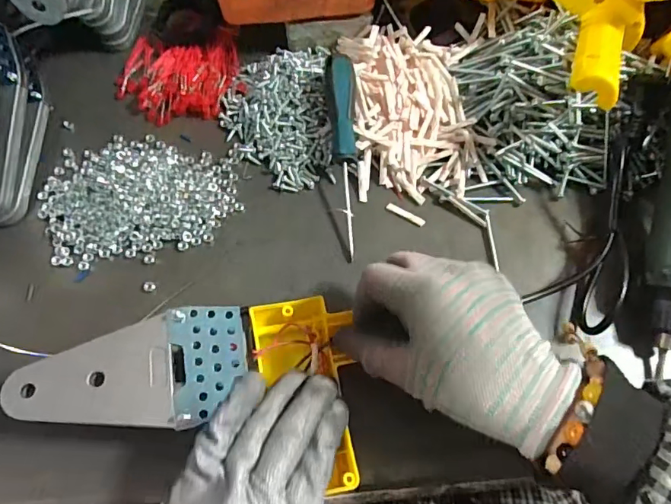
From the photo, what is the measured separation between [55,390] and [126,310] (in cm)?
7.1

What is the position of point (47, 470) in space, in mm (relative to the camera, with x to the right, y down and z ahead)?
(-177, 134, 293)

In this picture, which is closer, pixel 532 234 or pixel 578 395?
pixel 578 395

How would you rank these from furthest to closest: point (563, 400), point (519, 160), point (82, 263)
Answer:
point (519, 160) → point (82, 263) → point (563, 400)

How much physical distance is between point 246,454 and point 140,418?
0.07 meters

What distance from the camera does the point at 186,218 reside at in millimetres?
350

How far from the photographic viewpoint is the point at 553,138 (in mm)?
378

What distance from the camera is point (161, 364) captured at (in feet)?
0.92

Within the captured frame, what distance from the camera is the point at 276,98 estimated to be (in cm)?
38.0

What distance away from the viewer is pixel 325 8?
0.39m

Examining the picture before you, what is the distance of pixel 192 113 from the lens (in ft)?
1.29

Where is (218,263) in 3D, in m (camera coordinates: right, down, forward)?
(-0.085, 0.009, 0.346)

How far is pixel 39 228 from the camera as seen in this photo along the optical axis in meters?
0.35

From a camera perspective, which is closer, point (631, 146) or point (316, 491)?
point (316, 491)

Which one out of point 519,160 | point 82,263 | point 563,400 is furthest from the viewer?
point 519,160

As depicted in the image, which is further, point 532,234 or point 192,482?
point 532,234

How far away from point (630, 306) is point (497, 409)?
0.542 feet

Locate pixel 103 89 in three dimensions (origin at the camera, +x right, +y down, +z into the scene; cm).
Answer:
(-19.7, -13.8, 40.4)

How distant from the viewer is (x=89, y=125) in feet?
1.27

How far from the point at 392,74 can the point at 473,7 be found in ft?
0.32

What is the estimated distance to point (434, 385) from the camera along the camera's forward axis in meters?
0.24

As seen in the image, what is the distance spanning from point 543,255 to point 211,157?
0.877ft

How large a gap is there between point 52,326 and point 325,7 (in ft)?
1.05
